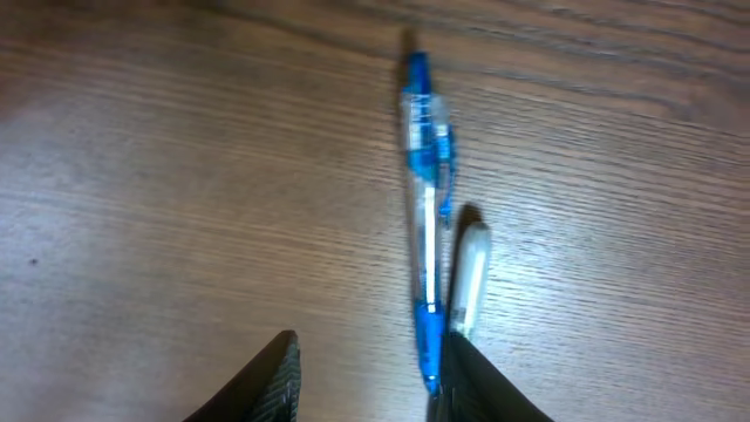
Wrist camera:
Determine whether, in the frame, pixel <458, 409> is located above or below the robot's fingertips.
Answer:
In the frame, pixel <458, 409> is below the robot's fingertips.
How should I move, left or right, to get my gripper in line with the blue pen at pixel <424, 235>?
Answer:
The blue pen at pixel <424, 235>? right.
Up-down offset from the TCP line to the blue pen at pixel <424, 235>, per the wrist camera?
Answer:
About 0.5 centimeters up.
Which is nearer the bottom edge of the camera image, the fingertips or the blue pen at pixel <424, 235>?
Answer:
The fingertips are nearer the bottom of the camera image than the blue pen at pixel <424, 235>.
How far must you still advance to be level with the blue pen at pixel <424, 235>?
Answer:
Approximately 5.1 centimeters.
